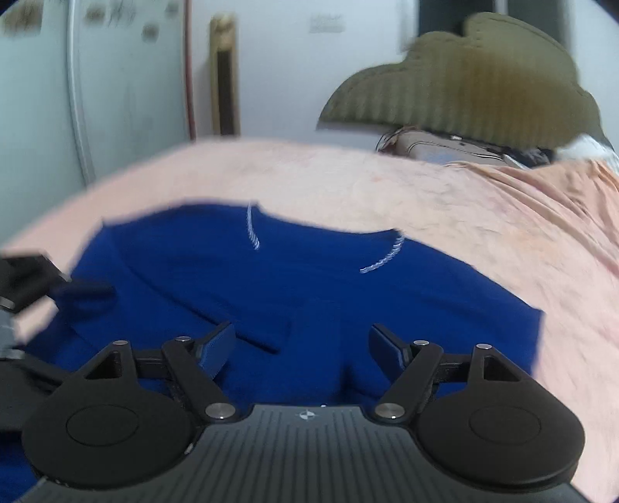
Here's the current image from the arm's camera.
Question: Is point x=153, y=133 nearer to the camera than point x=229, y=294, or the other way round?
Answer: Point x=229, y=294

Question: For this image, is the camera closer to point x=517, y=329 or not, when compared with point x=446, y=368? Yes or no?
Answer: No

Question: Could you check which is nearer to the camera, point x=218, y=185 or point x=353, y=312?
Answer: Point x=353, y=312

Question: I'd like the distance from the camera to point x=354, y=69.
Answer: Roughly 47.1 in

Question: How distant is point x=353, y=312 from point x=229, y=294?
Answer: Roughly 4.3 in

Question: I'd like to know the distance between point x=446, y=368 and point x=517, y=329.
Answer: Roughly 7.7 in

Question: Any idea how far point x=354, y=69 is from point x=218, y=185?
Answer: Roughly 45.6 in

